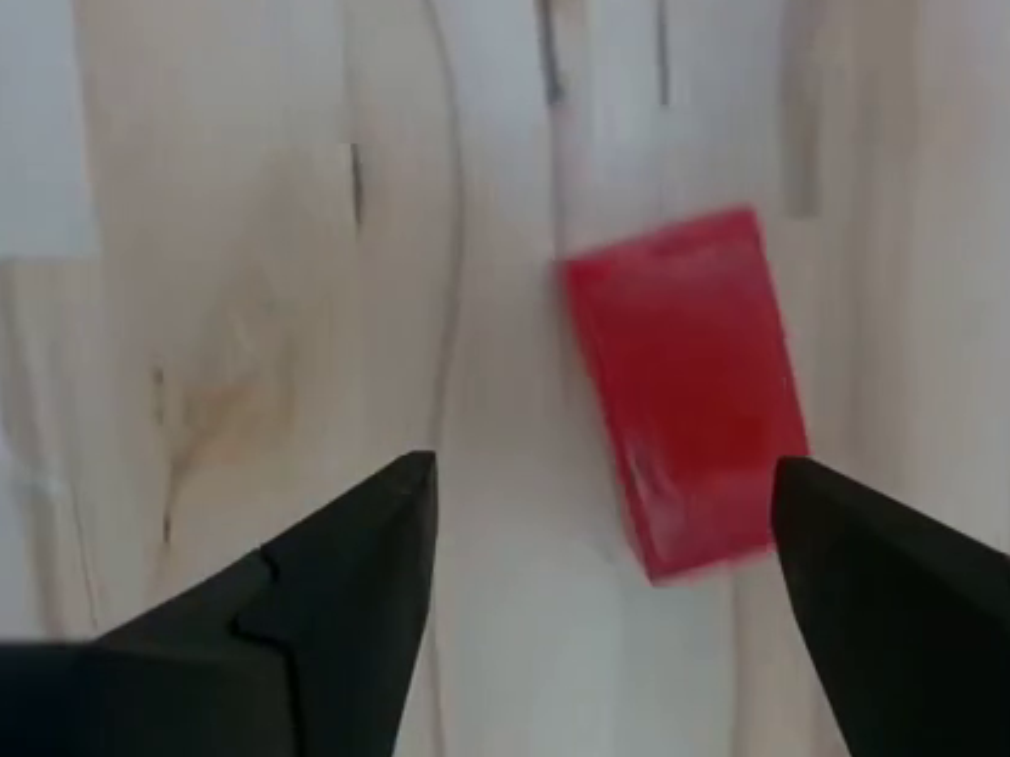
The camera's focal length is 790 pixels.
Operator: Please check if the red block's width goes beyond 2 centimetres.
Robot: Yes.
Operator: Figure out the length of the red block. [centimeters] Round it. Answer in a sentence.
Robot: Along its longest axis, the red block measures 6 centimetres.
Operator: Please tell me the depth of the red block as seen from the camera. [centimeters] Round it. Answer in a sentence.
Robot: The red block has a depth from the camera of 14 centimetres.
